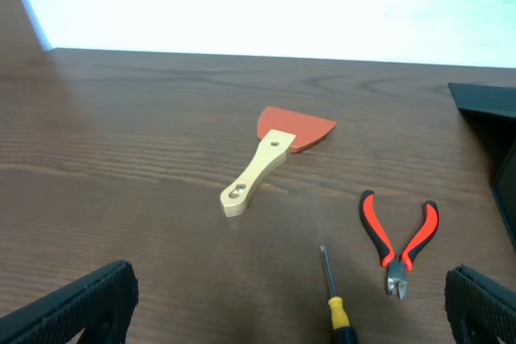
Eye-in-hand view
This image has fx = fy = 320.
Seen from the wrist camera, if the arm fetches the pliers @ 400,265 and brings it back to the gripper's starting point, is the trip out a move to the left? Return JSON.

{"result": "no"}

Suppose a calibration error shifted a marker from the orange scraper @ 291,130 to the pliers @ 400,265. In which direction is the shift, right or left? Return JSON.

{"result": "right"}

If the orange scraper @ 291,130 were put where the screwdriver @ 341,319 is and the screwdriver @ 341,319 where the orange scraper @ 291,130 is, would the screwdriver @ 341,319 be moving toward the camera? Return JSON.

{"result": "no"}

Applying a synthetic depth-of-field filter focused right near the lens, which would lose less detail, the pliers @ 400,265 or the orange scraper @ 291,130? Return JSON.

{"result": "the pliers"}

